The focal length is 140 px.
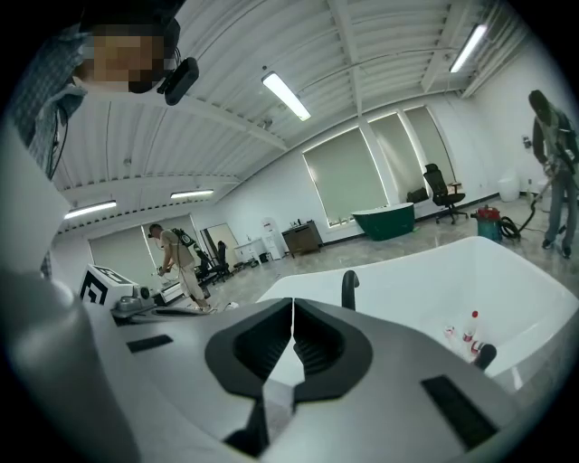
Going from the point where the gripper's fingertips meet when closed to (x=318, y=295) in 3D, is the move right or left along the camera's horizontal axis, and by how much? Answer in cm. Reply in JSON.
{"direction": "right", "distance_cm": 17.5}

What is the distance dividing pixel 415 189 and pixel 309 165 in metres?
2.780

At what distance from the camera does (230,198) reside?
481.8 cm

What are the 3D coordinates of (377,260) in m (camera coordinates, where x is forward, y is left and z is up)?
(1.911, -1.348, -0.502)

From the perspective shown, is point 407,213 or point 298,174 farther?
point 298,174

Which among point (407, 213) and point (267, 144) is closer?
point (407, 213)

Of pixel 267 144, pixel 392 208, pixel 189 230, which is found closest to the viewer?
pixel 392 208

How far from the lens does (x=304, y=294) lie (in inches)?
33.81

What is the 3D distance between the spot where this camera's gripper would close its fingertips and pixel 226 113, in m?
2.567

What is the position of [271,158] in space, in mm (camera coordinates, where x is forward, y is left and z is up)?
(3542, 567, 1976)

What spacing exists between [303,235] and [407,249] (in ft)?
7.399

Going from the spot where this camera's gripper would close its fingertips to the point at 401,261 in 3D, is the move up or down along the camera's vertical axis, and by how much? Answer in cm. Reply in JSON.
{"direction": "down", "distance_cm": 15.1}

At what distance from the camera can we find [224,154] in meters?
2.759

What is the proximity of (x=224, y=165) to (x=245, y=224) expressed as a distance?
2.181 m

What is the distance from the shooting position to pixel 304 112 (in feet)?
6.120

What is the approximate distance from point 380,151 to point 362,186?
990 mm

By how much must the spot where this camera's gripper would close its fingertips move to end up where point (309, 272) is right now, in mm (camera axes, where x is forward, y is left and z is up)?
(2392, -343, -774)

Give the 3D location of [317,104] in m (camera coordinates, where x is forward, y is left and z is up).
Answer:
(2.148, -0.503, 2.515)

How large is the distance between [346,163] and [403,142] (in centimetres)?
153.9

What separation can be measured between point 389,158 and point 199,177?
190.20 inches

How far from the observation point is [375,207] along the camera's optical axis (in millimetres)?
3119

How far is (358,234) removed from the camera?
10.873 feet

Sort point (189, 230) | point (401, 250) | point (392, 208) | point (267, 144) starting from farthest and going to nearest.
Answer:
1. point (189, 230)
2. point (267, 144)
3. point (392, 208)
4. point (401, 250)

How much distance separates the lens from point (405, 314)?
0.427 meters

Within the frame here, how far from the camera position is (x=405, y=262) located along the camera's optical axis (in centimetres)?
68.7

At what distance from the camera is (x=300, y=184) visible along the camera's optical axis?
3687mm

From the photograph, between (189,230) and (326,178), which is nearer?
(326,178)
